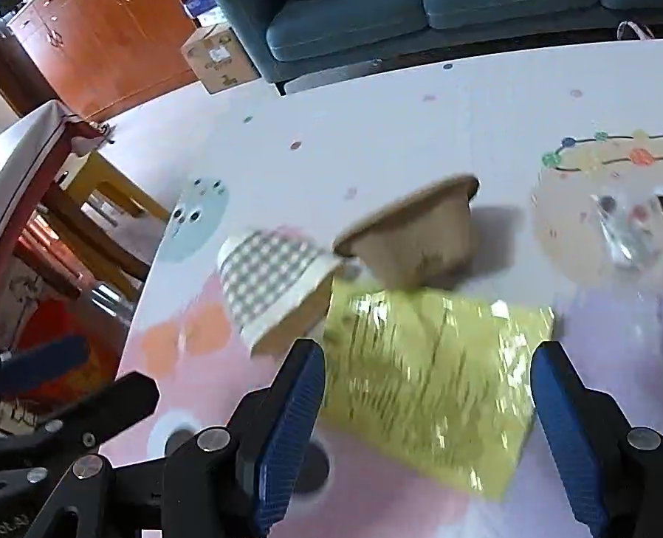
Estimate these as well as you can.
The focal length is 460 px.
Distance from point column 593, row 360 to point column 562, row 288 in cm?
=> 5.3 cm
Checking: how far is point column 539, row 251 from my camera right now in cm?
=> 28.1 cm
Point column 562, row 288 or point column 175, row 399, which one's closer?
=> Point column 562, row 288
